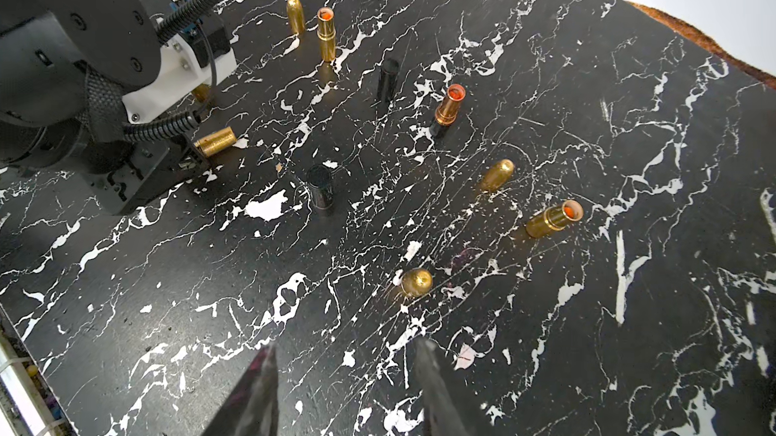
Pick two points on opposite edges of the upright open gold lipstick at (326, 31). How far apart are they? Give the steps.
Physical span: about 6.2 cm
Edge pixels: (324, 7), (329, 66)
Span in pixels = sqrt((329 - 324)^2 + (66 - 7)^2) = 59 px
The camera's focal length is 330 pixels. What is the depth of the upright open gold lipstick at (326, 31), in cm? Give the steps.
Distance from the camera = focal length * physical span / span in pixels = 330 * 6.2 / 59 = 34.7 cm
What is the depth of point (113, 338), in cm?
28.6
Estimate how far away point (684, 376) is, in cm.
27.9
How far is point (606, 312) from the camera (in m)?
0.296
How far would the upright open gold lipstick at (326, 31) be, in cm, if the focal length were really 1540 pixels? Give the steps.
Distance from the camera = focal length * physical span / span in pixels = 1540 * 6.2 / 59 = 161.8 cm
